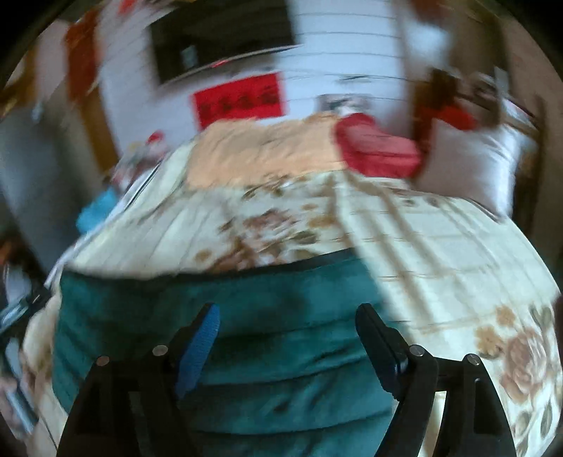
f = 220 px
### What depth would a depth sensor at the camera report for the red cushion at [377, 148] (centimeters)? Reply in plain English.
Somewhere near 68.4 cm.

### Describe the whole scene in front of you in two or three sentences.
You are looking over a bed with a cream floral cover, where a dark green padded garment is spread out close to your black gripper fingers. Pillows and cushions rest at the far end, in front of a pale wall with a dark screen-like panel mounted on it. The background is blurry, with assorted items to the left and a wooden frame to the right.

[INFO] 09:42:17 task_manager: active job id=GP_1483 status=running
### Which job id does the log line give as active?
The active job id is GP_1483.

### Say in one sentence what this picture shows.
A dark green padded garment lies on a bed with a floral cover, with pillows and cushions behind it and black gripper fingers in front.

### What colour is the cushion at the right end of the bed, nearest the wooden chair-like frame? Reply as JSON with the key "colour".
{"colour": "light grey"}

